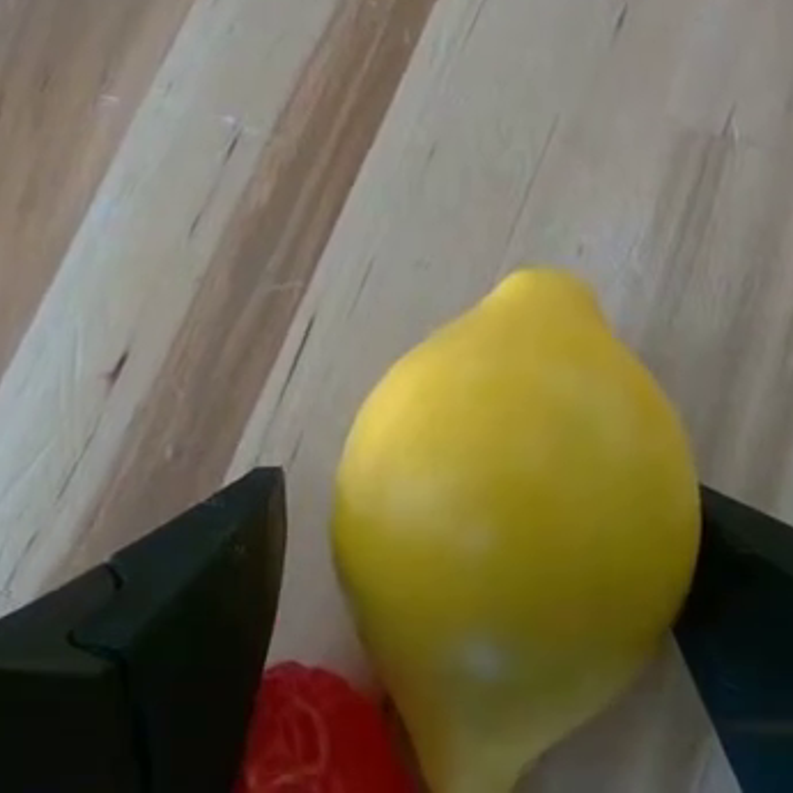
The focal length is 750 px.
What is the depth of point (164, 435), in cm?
12.1
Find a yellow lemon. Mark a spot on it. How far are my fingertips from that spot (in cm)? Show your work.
Where the fingertips would meet: at (464, 515), depth ≈ 11.0 cm
Yellow lemon: at (511, 518), depth ≈ 7.6 cm
Ahead = object depth − fingertip depth = 7.6 − 11.0 = -3.4 cm
Right of the fingertips ≈ 0.2 cm
Down from the fingertips ≈ -0.6 cm
Distance = √(ahead² + right² + down²) = √((-3.4)² + 0.2² + (-0.6)²) = 3.5 cm
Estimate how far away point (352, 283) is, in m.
0.12
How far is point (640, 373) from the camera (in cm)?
8.6
